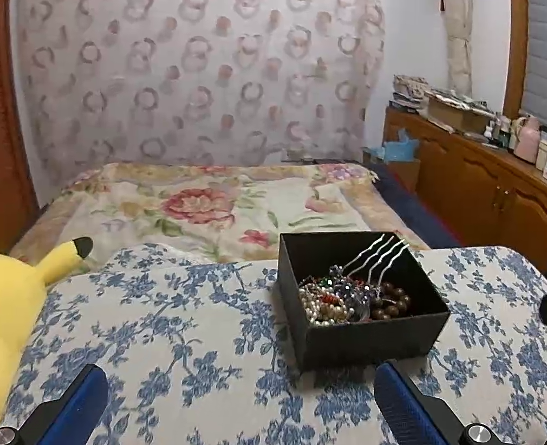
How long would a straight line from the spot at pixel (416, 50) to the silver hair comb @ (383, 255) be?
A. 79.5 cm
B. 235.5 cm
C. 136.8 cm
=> B
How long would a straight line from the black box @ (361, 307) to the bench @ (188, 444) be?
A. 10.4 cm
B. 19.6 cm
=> B
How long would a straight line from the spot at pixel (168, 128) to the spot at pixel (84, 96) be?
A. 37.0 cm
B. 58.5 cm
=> B
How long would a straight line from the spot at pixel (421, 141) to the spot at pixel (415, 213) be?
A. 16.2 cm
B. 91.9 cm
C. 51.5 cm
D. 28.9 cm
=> B
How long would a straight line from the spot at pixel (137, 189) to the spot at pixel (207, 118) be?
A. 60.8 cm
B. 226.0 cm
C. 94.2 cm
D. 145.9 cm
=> C
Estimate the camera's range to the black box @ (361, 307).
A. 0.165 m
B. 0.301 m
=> B
